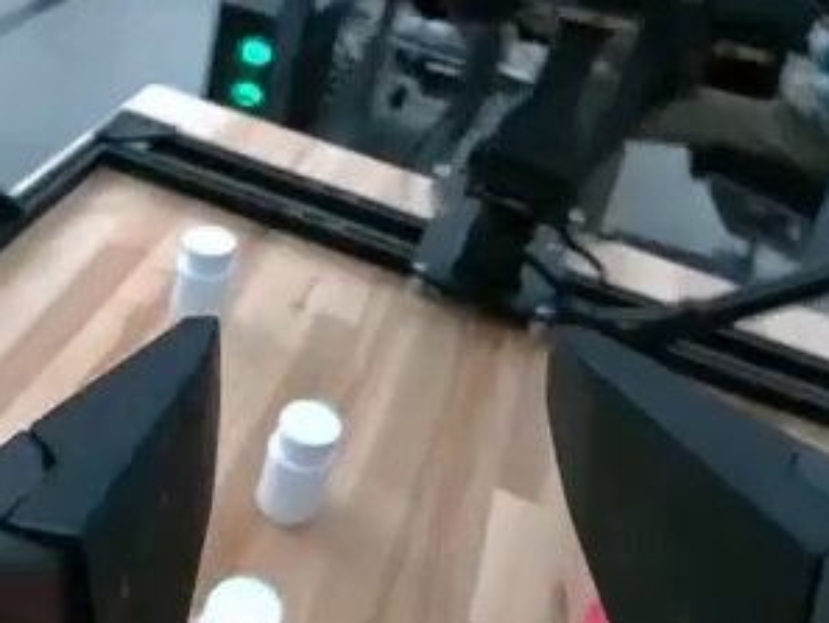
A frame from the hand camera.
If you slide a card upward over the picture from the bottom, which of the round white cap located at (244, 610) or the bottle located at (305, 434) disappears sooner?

the round white cap

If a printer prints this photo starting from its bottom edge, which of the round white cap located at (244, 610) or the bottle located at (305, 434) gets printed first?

the round white cap

